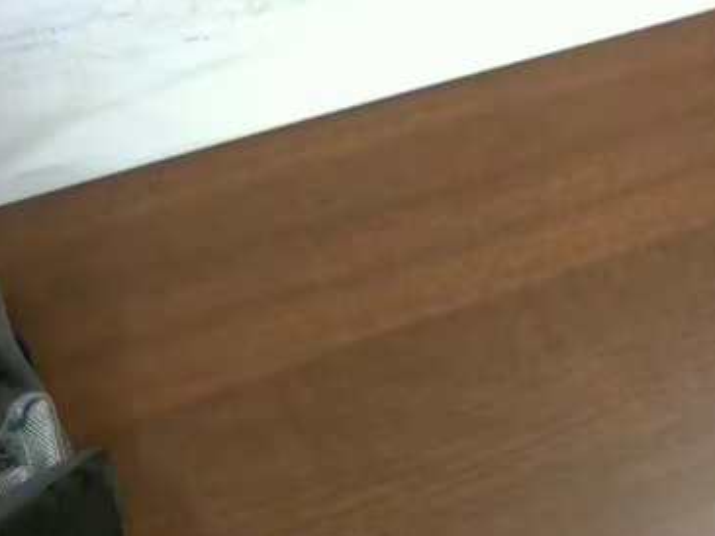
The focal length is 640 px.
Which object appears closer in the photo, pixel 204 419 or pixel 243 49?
pixel 243 49

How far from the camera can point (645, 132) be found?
41.5 cm

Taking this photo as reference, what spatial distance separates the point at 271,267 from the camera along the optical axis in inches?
15.73

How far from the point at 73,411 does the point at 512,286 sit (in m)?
0.27

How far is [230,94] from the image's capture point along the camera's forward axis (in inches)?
14.77

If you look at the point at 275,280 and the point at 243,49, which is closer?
the point at 243,49

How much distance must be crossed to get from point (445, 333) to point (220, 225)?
0.508 feet

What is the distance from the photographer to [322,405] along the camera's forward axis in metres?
0.38

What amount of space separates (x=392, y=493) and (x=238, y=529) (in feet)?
0.28

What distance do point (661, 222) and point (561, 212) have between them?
6.7 cm

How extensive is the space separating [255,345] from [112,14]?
19.1 centimetres

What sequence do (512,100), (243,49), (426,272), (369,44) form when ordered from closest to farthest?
(243,49), (369,44), (426,272), (512,100)

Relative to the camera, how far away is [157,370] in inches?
15.20

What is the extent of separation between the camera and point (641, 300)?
0.39 metres

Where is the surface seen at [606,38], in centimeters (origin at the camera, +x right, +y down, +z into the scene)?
(17.9, -16.6, 43.6)

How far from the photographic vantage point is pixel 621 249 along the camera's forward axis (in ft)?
1.29

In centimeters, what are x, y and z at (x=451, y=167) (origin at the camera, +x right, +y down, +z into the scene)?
(6.2, -6.6, 41.3)

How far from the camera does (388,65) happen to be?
1.293 ft

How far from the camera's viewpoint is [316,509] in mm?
362

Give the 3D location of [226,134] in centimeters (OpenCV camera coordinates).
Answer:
(-8.2, -8.6, 41.5)

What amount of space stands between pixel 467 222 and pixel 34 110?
247 mm

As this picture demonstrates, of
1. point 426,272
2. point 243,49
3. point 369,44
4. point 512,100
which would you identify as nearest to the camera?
point 243,49

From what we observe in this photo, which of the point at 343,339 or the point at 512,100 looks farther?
the point at 512,100
